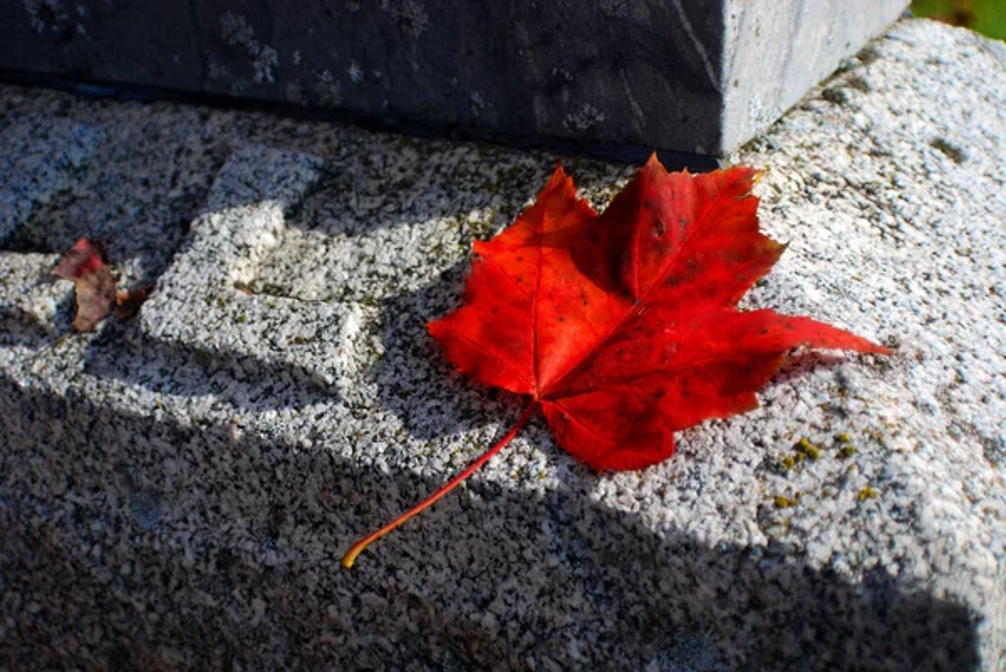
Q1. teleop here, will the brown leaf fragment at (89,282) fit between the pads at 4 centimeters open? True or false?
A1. True

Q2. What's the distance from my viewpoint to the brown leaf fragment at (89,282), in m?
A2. 0.351 meters, roughly.

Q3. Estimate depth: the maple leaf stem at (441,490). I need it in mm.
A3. Close to 290 millimeters.

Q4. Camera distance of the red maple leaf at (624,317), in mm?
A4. 300 millimeters, roughly.

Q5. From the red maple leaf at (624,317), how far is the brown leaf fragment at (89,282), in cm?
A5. Straight line: 13.5 centimeters.

